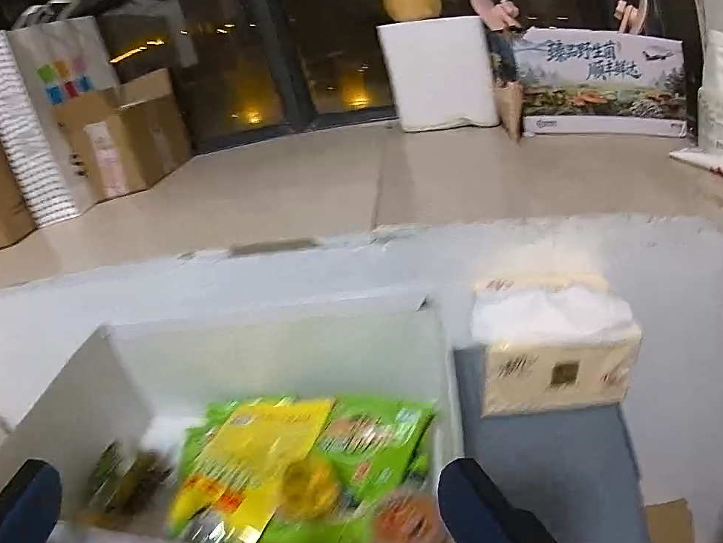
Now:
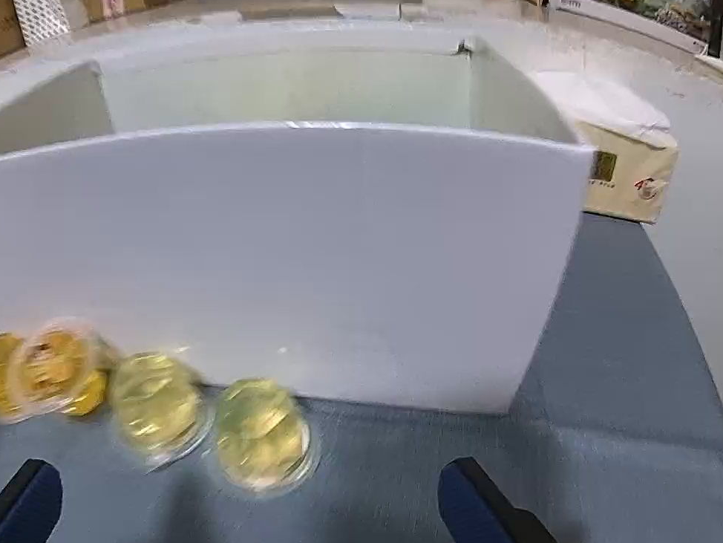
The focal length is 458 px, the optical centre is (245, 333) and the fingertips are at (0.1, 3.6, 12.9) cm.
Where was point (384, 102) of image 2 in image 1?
[359, 356]
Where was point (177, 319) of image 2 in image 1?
out of view
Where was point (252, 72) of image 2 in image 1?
[242, 337]
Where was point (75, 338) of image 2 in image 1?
out of view
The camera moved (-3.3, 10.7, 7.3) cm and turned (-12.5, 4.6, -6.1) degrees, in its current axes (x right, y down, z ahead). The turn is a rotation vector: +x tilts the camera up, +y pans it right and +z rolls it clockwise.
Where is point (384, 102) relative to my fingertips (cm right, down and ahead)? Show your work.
Match in image 1: (359, 356)
Lens distortion: too large to triangulate
Depth by eye ≈ 27.0 cm
Right of the camera ≈ 9.4 cm
Down from the camera ≈ -15.6 cm
Offset = (right, down, depth) − fingertips = (9.4, -15.6, 27.0) − (0.1, 3.6, 12.9) = (9.3, -19.2, 14.1) cm
Would closing now pinch that exact spot? no
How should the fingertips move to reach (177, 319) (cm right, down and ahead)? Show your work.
Match in image 1: out of view, so can't triangulate
Depth by eye ≈ 17.9 cm
Right of the camera = (x − centre x) × depth / focal length = (177 − 245) × 17.9 / 458 = -2.7 cm
Down from the camera = (y − centre y) × depth / focal length = (319 − 333) × 17.9 / 458 = -0.5 cm
Offset = (right, down, depth) − fingertips = (-2.7, -0.5, 17.9) − (0.1, 3.6, 12.9) = (-2.8, -4.1, 5.0) cm
Would closing now pinch that exact spot? no
